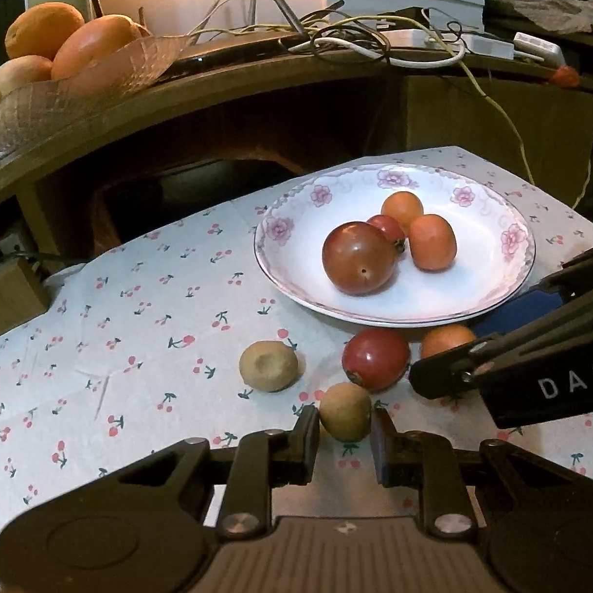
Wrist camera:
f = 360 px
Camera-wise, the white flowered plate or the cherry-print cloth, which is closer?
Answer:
white flowered plate
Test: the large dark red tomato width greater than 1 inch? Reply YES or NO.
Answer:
YES
